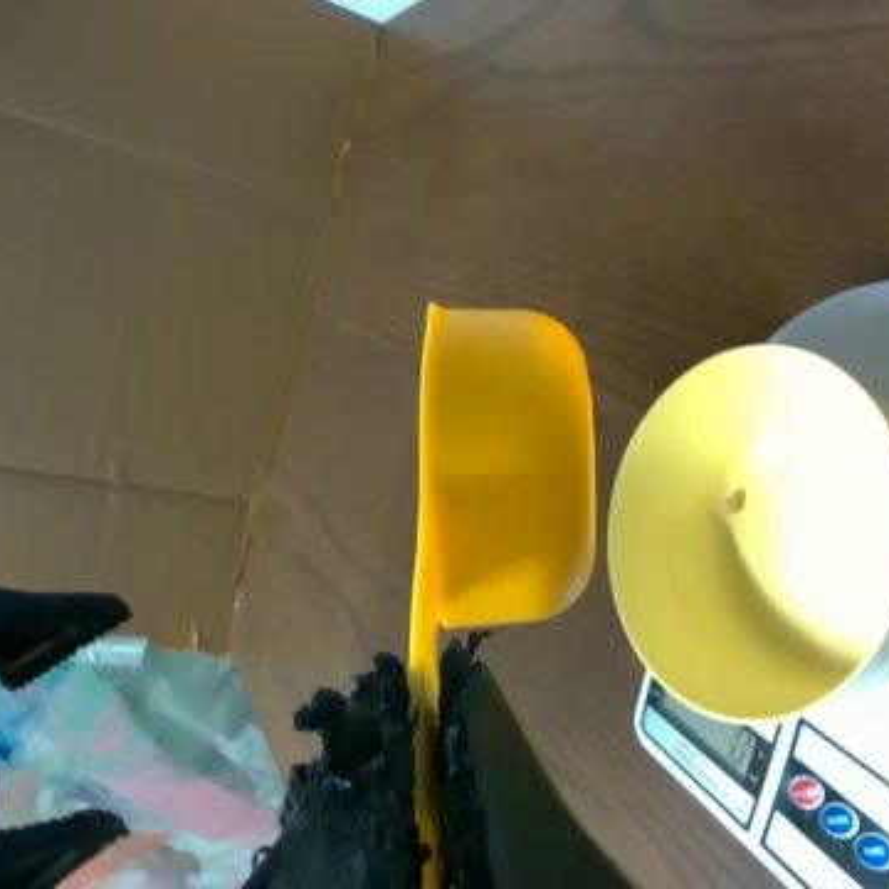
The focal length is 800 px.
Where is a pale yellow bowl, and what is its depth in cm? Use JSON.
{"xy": [786, 514], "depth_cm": 27.7}
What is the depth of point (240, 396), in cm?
98.1
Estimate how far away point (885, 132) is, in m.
0.324
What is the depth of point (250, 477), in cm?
101.6
